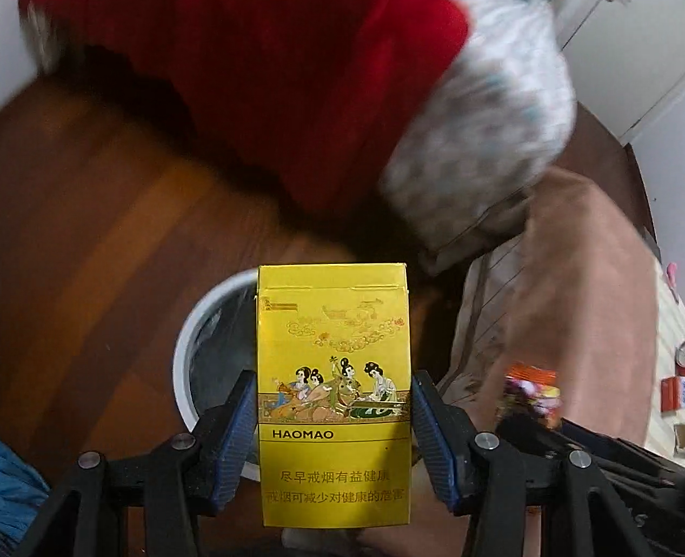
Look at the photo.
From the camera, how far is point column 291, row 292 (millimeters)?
I'd say 121 mm.
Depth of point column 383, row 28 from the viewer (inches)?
13.7 in.
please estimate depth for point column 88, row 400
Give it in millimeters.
Looks like 471 mm.
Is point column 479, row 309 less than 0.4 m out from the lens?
no
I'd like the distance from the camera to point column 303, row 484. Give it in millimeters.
Close to 100 mm.
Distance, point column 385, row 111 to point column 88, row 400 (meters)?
Estimated: 0.733 m.
